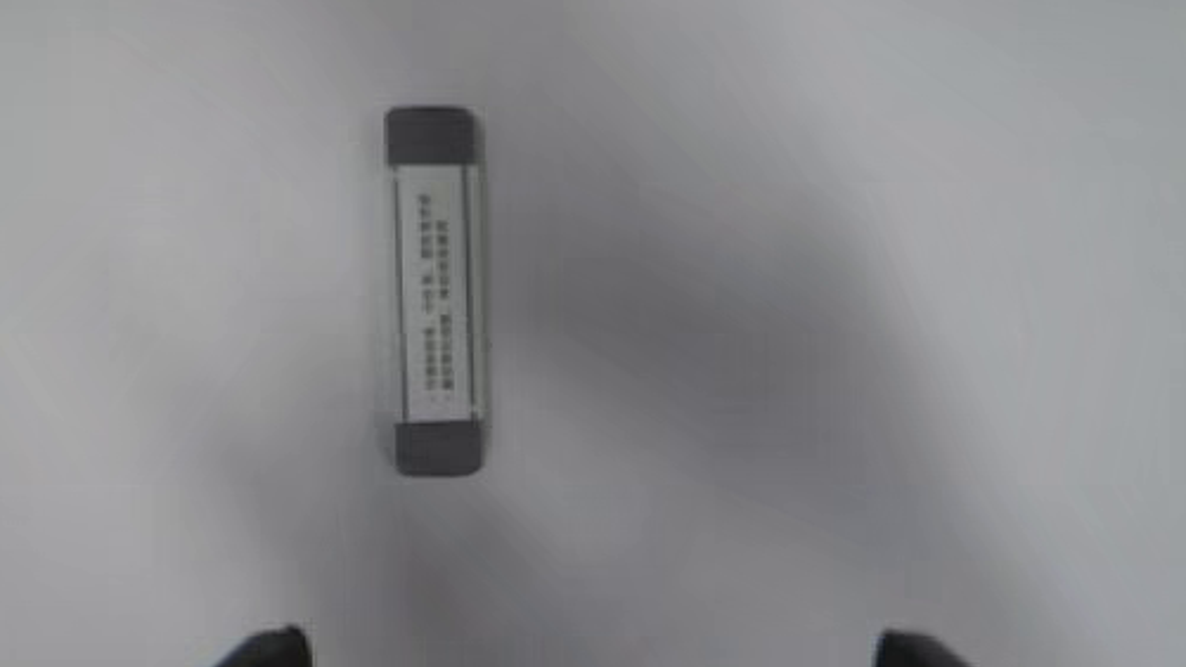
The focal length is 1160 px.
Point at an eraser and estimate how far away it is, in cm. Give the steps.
Pixel: (436, 294)
Opposite edges: (433, 107), (441, 476)
Apparent size = √((441 - 433)² + (476 - 107)²) = 369 px
Real size ≈ 6.4 cm
Depth = focal length · real size / apparent size = 1160 · 6.4 / 369 = 20.1 cm
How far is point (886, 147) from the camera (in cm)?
21.7
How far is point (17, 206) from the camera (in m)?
0.20
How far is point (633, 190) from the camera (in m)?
0.21
